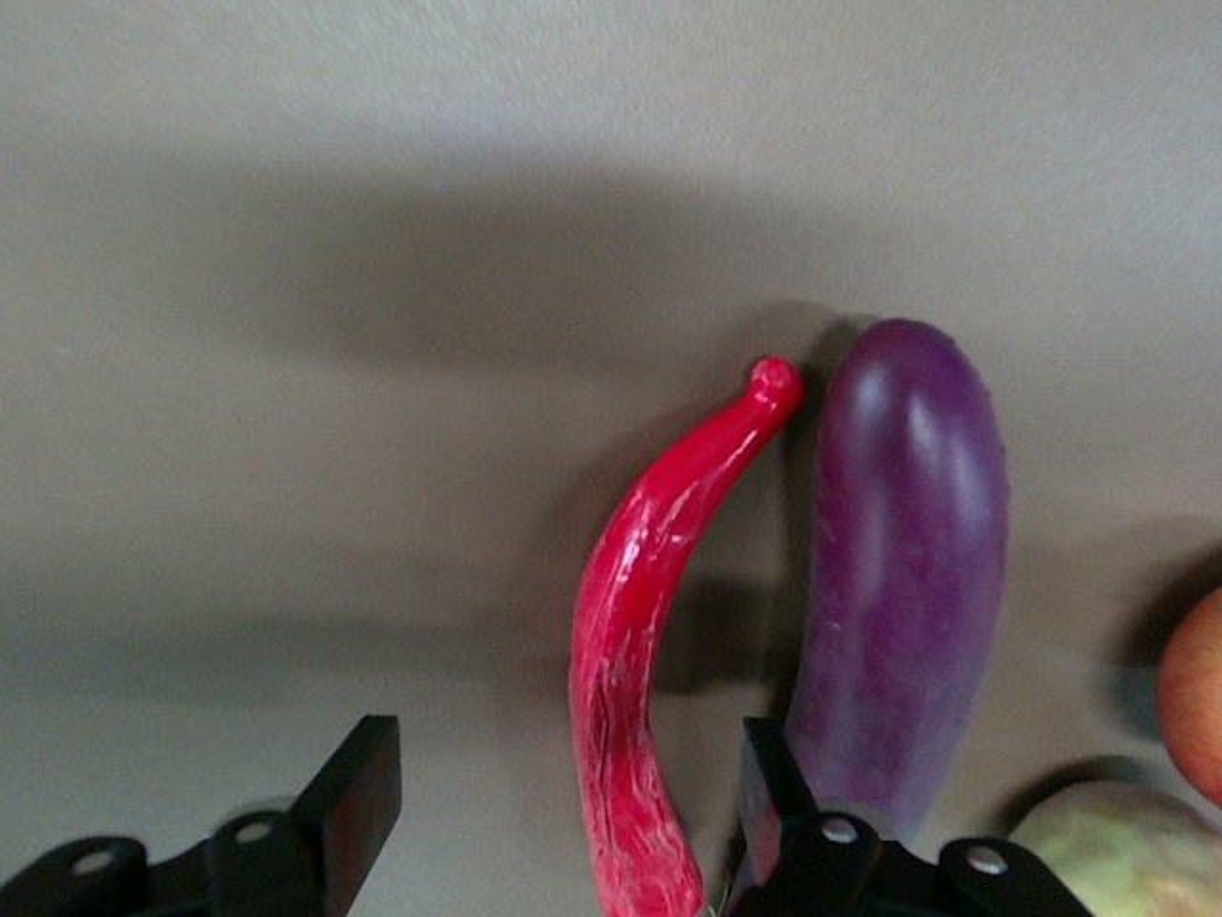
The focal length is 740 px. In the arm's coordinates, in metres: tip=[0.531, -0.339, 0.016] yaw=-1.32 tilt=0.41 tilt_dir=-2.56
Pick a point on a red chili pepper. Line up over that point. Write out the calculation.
Red chili pepper: at (650, 648)
Where the gripper would land: (567, 722)
Offset right in the picture ≈ 0.019 m
Offset up in the picture ≈ 0.019 m
Picture right, in the arm's axes = (cos(yaw), sin(yaw)) = (cos(-1.32), sin(-1.32)) = (0.248, -0.969)
Picture up, in the arm's axes = (-sin(yaw), cos(yaw)) = (0.969, 0.248)
Move = offset right * picture right + offset up * picture up = 0.019 * (0.248, -0.969) + 0.019 * (0.969, 0.248) = (0.023, -0.014) m
Goal = tip + move = (0.531, -0.339) + (0.023, -0.014) = (0.554, -0.353) m
Length of the move = sqrt(0.023^2 + (-0.014)^2) = 0.027 m
Lined up to begin with (within 0.02 m)? 0.027 >= 0.02, so no
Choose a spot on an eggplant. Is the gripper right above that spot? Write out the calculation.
Eggplant: at (907, 572)
Where the gripper would land: (567, 722)
Offset right in the picture ≈ 0.071 m
Offset up in the picture ≈ 0.042 m
Picture right, in the arm's axes = (cos(yaw), sin(yaw)) = (cos(-1.32), sin(-1.32)) = (0.248, -0.969)
Picture up, in the arm's axes = (-sin(yaw), cos(yaw)) = (0.969, 0.248)
Move = offset right * picture right + offset up * picture up = 0.071 * (0.248, -0.969) + 0.042 * (0.969, 0.248) = (0.058, -0.058) m
Goal = tip + move = (0.531, -0.339) + (0.058, -0.058) = (0.589, -0.397) m
Length of the move = sqrt(0.058^2 + (-0.058)^2) = 0.082 m
Lined up (within 0.02 m)? 0.082 >= 0.02, so no
